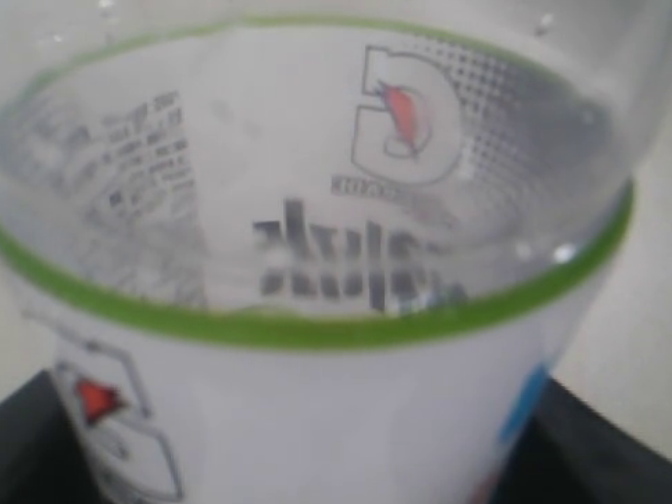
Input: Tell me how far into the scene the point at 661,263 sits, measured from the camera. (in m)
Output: About 0.230 meters
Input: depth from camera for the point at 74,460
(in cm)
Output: About 8.7 centimeters
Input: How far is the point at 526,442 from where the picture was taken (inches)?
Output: About 3.5 inches
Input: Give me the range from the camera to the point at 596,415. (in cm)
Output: About 9.2 centimeters
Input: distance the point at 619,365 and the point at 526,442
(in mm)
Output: About 125 millimeters
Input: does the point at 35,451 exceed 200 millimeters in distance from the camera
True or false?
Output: False
